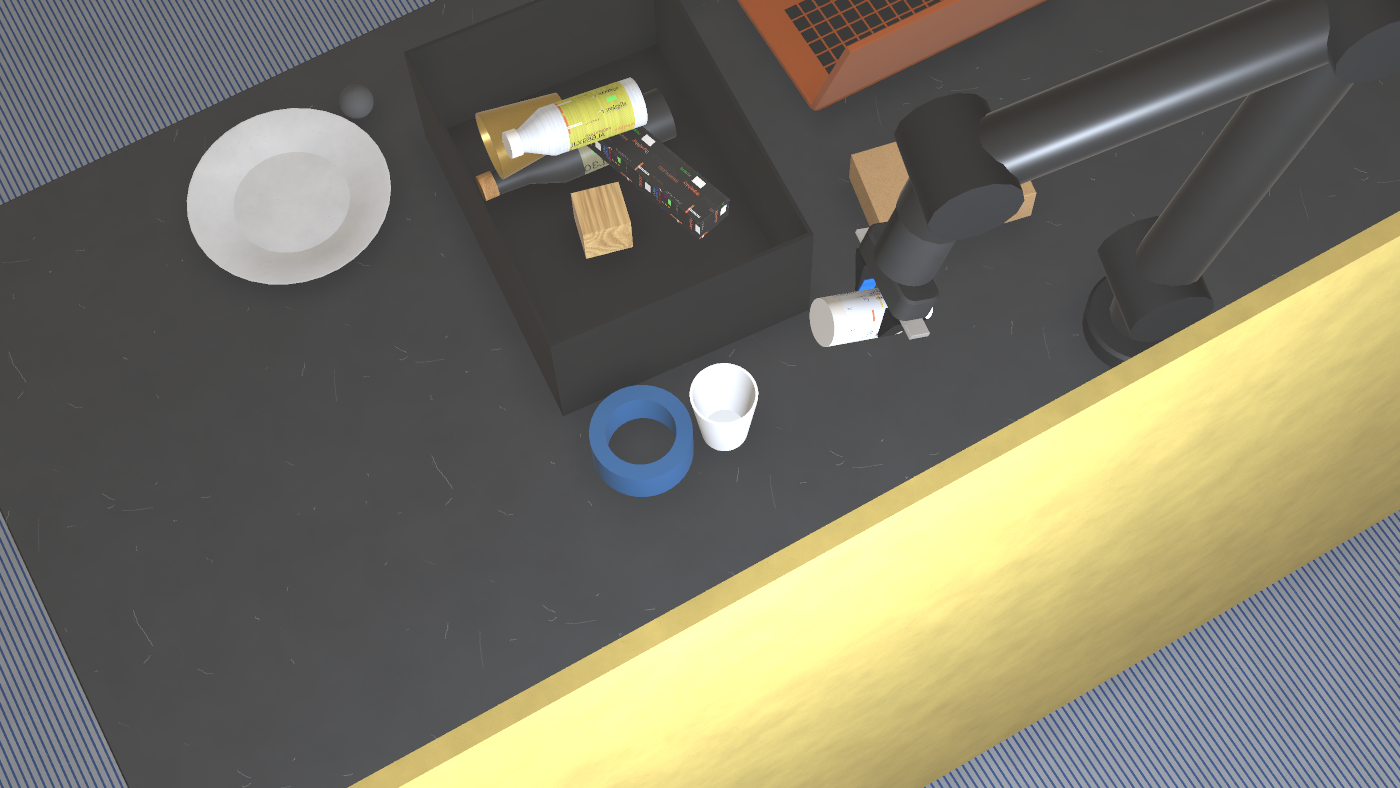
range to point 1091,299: 2.29 m.
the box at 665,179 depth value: 2.29 m.
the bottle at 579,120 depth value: 2.25 m.
